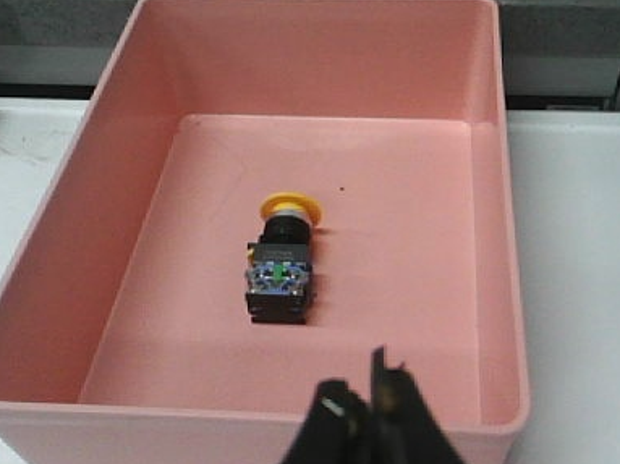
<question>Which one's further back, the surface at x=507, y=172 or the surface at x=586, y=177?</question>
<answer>The surface at x=586, y=177.</answer>
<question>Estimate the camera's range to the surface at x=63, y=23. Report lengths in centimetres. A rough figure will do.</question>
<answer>57 cm.</answer>
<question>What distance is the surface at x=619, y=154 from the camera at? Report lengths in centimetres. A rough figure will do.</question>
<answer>55 cm.</answer>
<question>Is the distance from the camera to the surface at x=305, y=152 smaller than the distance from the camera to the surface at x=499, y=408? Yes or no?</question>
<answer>No.</answer>
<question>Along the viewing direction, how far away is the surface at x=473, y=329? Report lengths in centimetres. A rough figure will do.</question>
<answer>46 cm.</answer>
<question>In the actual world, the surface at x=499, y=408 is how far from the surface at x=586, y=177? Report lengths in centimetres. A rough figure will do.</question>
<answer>24 cm.</answer>
